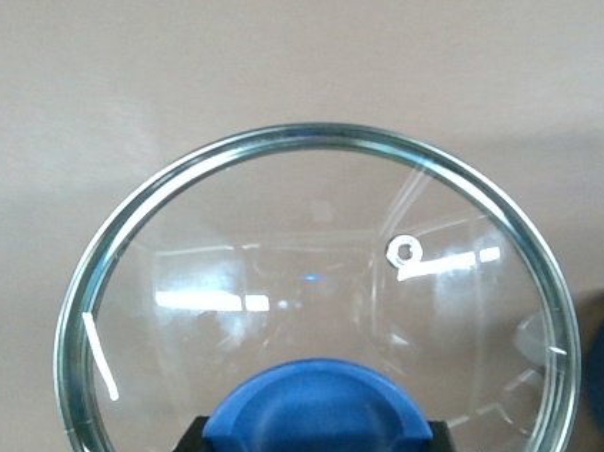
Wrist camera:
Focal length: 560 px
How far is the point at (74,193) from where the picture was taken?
Roughly 0.425 m from the viewpoint.
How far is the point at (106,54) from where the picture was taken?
Roughly 0.412 m from the viewpoint.
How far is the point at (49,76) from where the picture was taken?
Roughly 0.416 m from the viewpoint.
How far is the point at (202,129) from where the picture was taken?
Roughly 0.413 m from the viewpoint.
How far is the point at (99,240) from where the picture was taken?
Roughly 0.178 m from the viewpoint.
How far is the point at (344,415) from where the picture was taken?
Roughly 0.137 m from the viewpoint.
